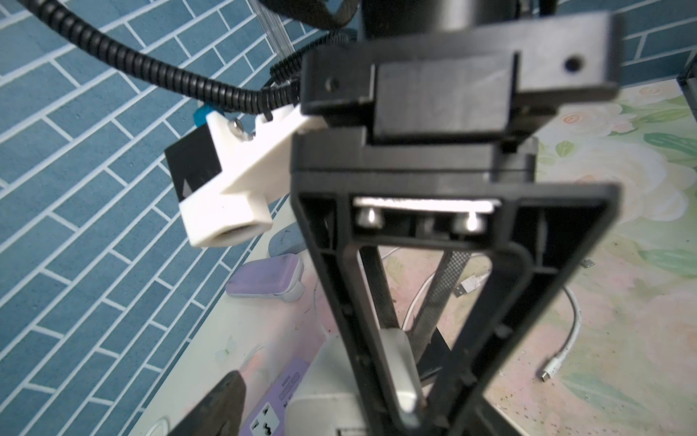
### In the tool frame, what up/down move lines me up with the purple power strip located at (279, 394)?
The gripper should go 218 mm down.

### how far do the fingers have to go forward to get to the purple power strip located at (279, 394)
I'd say 126 mm.

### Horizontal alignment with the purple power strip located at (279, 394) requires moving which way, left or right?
The answer is left.

